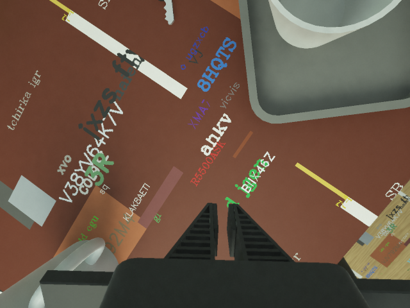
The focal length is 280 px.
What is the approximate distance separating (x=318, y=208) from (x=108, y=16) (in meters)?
0.251

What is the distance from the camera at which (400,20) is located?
212 millimetres

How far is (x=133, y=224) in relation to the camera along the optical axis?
274 mm

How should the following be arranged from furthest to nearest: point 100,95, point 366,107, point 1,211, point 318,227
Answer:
point 1,211 > point 100,95 > point 318,227 > point 366,107

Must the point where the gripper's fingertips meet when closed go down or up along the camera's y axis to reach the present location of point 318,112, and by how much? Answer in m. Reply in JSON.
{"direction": "up", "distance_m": 0.063}

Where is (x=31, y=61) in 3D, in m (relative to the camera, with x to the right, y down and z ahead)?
(-0.169, -0.090, 0.273)

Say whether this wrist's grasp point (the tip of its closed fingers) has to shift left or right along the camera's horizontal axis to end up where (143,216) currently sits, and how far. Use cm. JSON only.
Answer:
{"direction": "left", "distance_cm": 6.7}

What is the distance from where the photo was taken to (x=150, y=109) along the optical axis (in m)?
0.257

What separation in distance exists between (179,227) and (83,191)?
0.103 metres

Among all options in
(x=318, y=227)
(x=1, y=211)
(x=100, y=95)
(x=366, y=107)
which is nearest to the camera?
(x=366, y=107)

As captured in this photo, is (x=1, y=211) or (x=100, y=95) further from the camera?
(x=1, y=211)

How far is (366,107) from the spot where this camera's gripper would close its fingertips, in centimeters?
14.7

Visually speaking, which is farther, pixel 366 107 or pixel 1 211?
pixel 1 211

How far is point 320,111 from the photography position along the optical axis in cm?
21.6

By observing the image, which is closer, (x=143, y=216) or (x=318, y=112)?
(x=318, y=112)

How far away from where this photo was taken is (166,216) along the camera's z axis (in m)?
0.267

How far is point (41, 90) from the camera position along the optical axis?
10.82 inches

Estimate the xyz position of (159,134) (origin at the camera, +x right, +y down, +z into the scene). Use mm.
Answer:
(-42, -18, 259)

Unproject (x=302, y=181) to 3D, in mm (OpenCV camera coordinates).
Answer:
(83, 23, 241)

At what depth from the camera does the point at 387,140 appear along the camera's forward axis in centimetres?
22.6

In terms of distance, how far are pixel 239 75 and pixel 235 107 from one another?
1.09 inches

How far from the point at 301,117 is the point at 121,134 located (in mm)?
161

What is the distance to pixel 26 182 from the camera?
29.0cm

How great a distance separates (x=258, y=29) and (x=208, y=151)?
109 mm

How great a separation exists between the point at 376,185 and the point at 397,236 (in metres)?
0.977

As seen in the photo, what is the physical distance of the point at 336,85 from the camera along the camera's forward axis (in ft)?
0.738

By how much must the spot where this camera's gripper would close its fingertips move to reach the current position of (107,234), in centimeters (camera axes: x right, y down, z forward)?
(-10.6, 4.9, 14.1)
